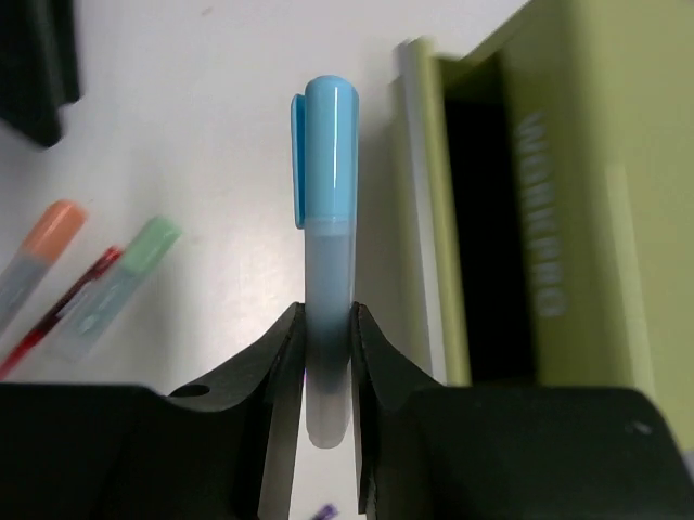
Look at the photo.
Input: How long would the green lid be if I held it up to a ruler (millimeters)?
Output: 46 millimetres
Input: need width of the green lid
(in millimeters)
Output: 23 millimetres
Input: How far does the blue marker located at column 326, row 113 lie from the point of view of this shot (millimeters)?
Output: 128 millimetres
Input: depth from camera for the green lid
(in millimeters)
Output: 306 millimetres
